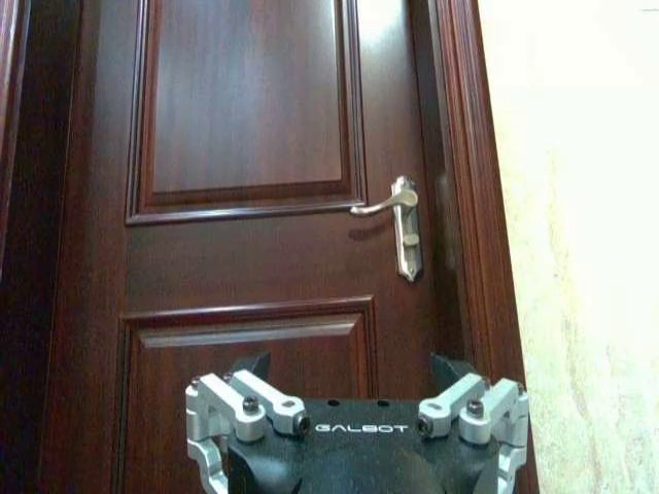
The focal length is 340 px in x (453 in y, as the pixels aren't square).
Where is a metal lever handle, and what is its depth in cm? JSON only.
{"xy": [406, 198], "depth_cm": 56.7}
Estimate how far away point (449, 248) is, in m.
0.560
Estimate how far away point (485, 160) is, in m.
0.528
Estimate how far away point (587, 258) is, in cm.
50.0
